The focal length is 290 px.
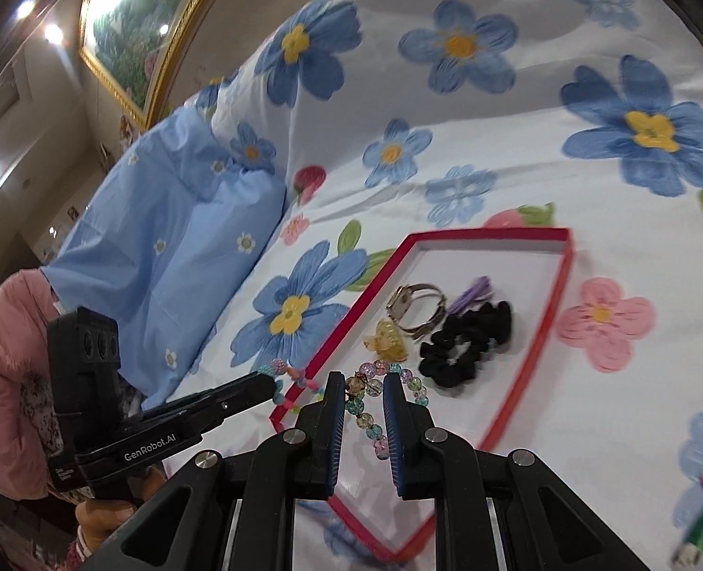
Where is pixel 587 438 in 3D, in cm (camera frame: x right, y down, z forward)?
(14.3, 9.0, 11.4)

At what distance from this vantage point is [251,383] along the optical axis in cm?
18.0

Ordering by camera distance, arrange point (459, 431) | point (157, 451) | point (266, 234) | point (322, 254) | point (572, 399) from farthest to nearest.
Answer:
point (266, 234) > point (322, 254) > point (459, 431) > point (572, 399) > point (157, 451)

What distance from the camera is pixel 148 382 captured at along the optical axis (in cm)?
56.8

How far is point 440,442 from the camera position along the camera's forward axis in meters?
0.071

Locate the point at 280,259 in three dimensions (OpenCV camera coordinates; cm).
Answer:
(-14.7, -5.6, 59.1)

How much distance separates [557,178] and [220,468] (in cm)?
37.2

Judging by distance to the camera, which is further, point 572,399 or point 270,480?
point 572,399

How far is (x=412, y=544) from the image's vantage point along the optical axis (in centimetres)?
11.8

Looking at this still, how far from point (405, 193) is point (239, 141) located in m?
0.513

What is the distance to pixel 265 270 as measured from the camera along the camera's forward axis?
60.2 centimetres

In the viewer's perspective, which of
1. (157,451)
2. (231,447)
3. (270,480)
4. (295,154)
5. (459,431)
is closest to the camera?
(270,480)

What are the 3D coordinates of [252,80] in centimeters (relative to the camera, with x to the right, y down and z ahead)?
(-22.4, -46.2, 50.7)

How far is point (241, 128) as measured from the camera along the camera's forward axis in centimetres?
62.7

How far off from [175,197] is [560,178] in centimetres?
89.3

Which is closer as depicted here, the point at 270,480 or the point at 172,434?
the point at 270,480

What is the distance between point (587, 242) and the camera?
196 millimetres

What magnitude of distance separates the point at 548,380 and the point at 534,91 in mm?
384

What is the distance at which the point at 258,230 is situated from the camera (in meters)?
0.656

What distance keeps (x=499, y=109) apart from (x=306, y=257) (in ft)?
1.349

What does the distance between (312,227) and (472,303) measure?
1.311 ft

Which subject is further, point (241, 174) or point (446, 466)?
point (241, 174)

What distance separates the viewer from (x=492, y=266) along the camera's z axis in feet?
0.875
